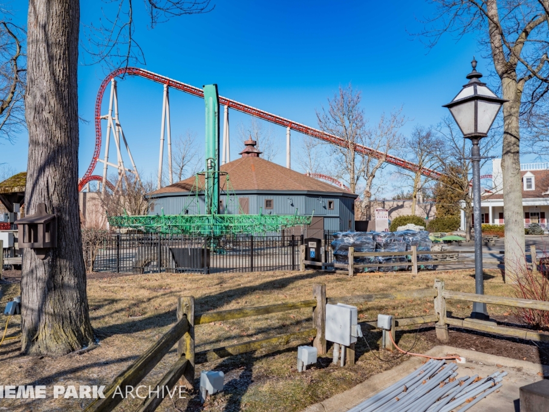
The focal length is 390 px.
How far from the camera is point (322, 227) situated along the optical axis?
33814 mm

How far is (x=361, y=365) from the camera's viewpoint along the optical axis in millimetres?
5741

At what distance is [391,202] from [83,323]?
198ft

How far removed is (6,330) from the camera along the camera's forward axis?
673cm

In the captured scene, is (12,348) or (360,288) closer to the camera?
(12,348)

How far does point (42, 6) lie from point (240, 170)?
30.4 meters

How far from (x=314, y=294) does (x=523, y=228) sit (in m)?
9.69

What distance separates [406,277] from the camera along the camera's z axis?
48.3 ft

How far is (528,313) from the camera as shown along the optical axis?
7.49 m

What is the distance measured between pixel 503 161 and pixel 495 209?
44717 millimetres

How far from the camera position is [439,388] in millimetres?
4828

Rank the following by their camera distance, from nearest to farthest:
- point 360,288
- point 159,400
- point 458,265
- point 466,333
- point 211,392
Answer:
point 159,400, point 211,392, point 466,333, point 360,288, point 458,265

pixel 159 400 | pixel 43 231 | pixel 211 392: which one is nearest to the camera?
pixel 159 400

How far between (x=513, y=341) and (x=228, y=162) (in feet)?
123

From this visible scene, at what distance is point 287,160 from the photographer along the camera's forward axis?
164 ft

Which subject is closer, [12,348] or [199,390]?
[199,390]

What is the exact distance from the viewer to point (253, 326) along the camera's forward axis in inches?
303

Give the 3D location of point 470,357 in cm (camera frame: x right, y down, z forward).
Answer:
(304, 236, 610)

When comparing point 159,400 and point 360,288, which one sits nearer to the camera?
point 159,400

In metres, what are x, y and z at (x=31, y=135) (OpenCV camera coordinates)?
(-3.84, -1.11, 5.98)

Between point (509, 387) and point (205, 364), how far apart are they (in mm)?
4082

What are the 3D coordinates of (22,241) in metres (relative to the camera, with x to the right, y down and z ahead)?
(-3.75, 0.53, 5.60)

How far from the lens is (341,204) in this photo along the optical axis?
36.3 metres
